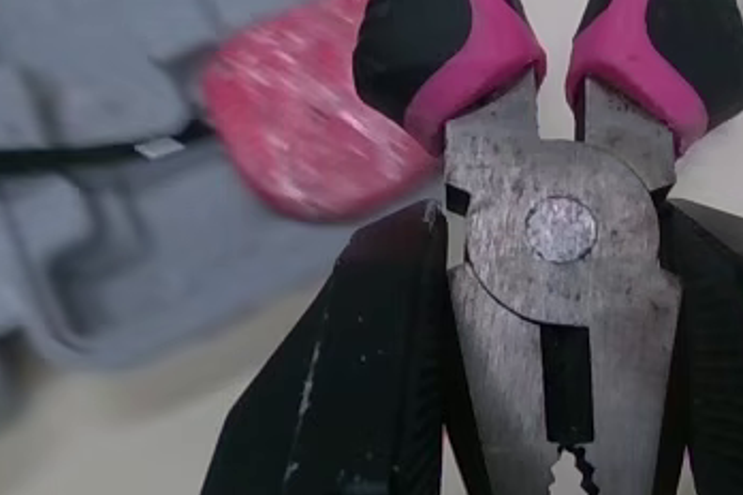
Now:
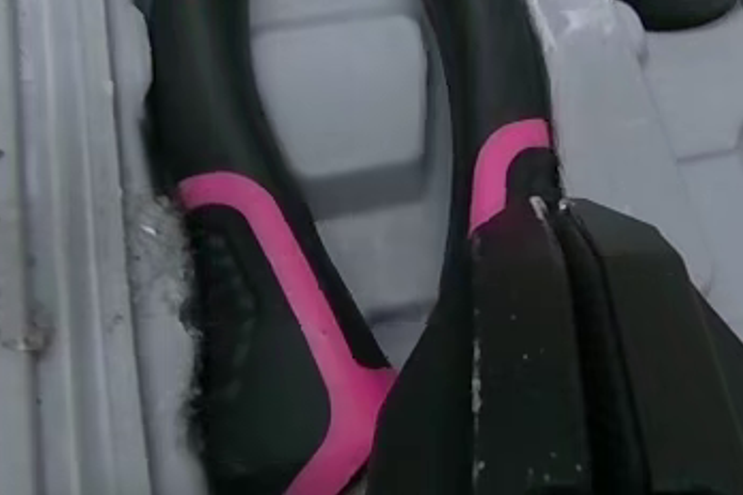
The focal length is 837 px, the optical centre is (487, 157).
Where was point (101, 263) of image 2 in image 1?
out of view
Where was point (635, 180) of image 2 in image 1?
out of view
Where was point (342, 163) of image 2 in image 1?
out of view
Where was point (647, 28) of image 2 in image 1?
out of view
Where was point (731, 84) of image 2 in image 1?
out of view
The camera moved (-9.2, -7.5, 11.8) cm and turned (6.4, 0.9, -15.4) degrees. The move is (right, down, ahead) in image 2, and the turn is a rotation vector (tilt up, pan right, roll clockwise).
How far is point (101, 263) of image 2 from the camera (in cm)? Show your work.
In image 1: out of view, so can't triangulate
Depth by eye ≈ 9.5 cm
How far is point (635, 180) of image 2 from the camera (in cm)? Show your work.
In image 1: out of view, so can't triangulate
Depth by eye ≈ 11.5 cm
